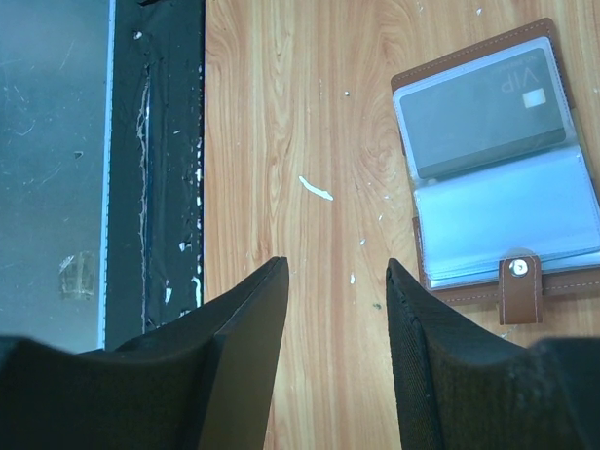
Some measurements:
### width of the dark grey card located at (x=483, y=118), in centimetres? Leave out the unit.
5.5

